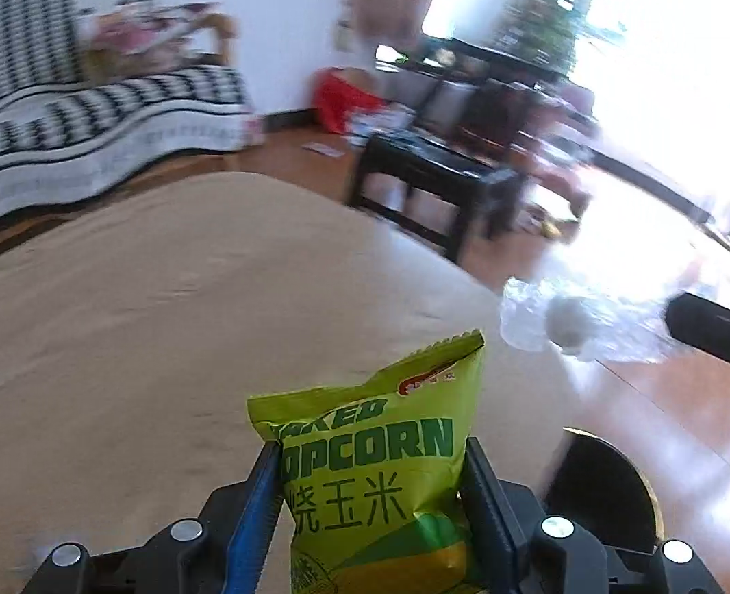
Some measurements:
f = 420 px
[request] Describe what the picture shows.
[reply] A black gripper holds a green snack bag by a light brown table, in a bright room with a striped sofa and a dark chair in the background.
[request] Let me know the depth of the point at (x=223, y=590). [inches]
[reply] Somewhere near 2.2 in.
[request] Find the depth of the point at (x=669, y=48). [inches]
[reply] Close to 80.3 in.
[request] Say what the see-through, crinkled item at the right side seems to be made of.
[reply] Clear plastic
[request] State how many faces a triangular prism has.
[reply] A triangular prism has five faces.
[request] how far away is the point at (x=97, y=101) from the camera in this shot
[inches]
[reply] I'd say 29.4 in.
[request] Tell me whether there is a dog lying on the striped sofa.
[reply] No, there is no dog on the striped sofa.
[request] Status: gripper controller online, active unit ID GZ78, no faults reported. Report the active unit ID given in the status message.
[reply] The active unit ID is GZ78.
